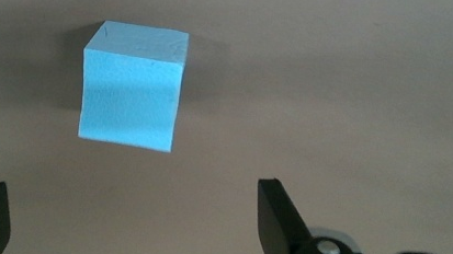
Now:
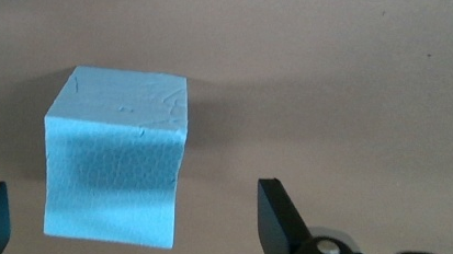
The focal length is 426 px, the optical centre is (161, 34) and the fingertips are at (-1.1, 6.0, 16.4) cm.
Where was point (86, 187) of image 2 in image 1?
[110, 102]
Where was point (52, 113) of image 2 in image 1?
[89, 47]
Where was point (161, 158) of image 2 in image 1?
[165, 82]
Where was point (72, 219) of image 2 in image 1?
[99, 126]
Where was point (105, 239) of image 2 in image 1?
[122, 142]
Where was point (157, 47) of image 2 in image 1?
[167, 9]
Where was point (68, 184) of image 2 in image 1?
[98, 99]
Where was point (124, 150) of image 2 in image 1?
[139, 75]
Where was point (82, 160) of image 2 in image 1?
[109, 81]
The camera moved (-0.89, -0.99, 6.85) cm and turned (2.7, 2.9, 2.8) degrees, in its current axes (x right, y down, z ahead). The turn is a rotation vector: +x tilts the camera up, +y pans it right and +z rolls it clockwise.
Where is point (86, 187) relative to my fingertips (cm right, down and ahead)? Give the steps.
Same point in image 1: (110, 102)
Lens distortion: small
Corrected for the turn = (110, 102) rotated by (-2.7, -2.9, -2.8) degrees = (91, 126)
Shift in y = 126 - 187 = -61 px
Pixels from centre = 126 - 34 = 92 px
Depth = (focal length · move down - pixels from centre · move ahead) / shift = (426 · (-0.99) - 92 · 6.85) / (-61) = (-421.74 - 630.2) / (-61) = -1051.94 / (-61) = 17.2 cm
Right of the camera = (x - centre x) · depth / focal length = (86 - 161) · 17.2 / 426 = -3.0 cm
Down from the camera = (y - centre y) · depth / focal length = (187 - 34) · 17.2 / 426 = 6.2 cm
Offset = (right, down, depth) - fingertips = (-3.0, 6.2, 17.2) - (-1.1, 6.0, 16.4) = (-1.9, 0.2, 0.8) cm
If I closed now, would that point be between the fingertips? maybe
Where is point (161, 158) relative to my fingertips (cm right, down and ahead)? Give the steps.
Same point in image 1: (165, 82)
Lens distortion: small
Corrected for the turn = (165, 82) rotated by (-2.7, -2.9, -2.8) degrees = (146, 103)
Shift in y = 103 - 158 = -55 px
Pixels from centre = 103 - 34 = 69 px
Depth = (focal length · move down - pixels from centre · move ahead) / shift = (426 · (-0.99) - 69 · 6.85) / (-55) = (-421.74 - 472.65) / (-55) = -894.39 / (-55) = 16.3 cm
Right of the camera = (x - centre x) · depth / focal length = (161 - 161) · 16.3 / 426 = 0.0 cm
Down from the camera = (y - centre y) · depth / focal length = (158 - 34) · 16.3 / 426 = 4.7 cm
Offset = (right, down, depth) - fingertips = (0.0, 4.7, 16.3) - (-1.1, 6.0, 16.4) = (1.1, -1.3, -0.1) cm
If I closed now, would that point be between the fingertips? maybe
